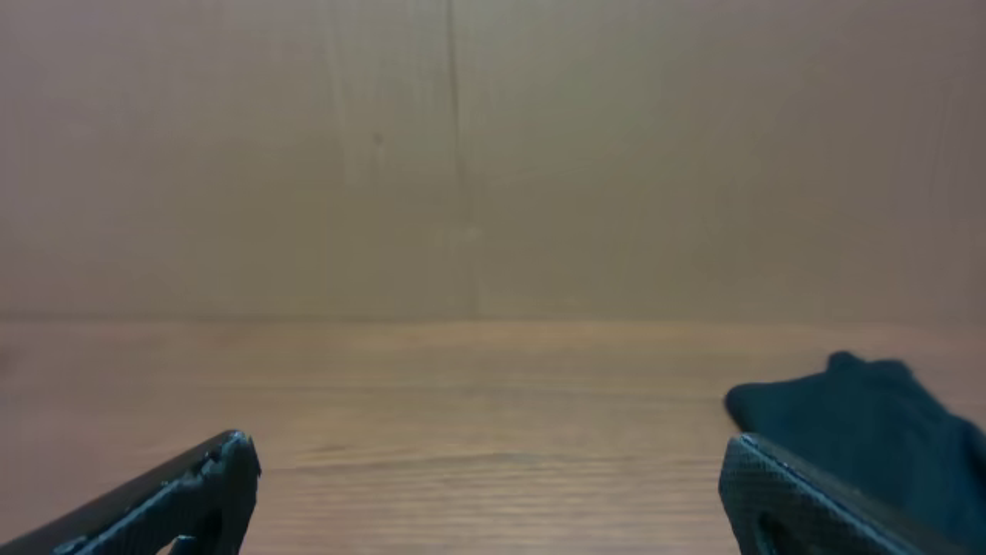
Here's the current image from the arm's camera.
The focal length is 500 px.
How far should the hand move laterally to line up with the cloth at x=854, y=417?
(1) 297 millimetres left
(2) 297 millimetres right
(2)
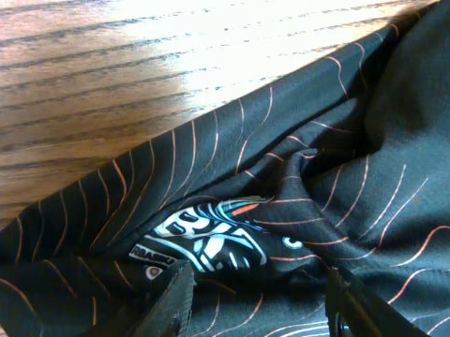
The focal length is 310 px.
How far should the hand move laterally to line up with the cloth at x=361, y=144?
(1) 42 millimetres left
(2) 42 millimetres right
(2)
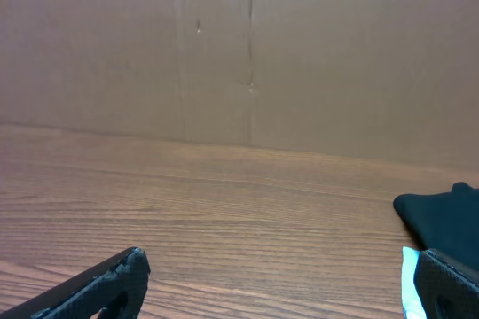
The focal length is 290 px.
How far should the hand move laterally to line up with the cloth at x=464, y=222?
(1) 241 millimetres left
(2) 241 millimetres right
(2)
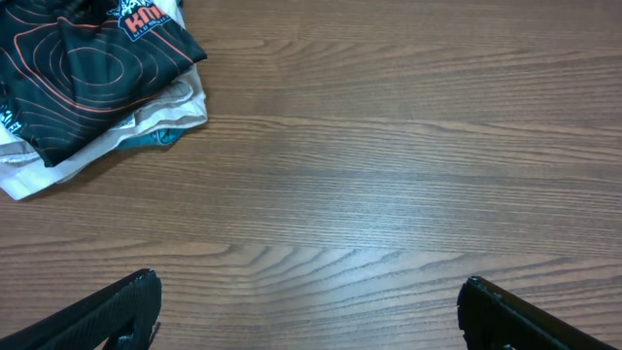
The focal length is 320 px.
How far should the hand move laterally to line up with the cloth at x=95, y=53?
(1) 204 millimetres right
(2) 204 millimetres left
(2)
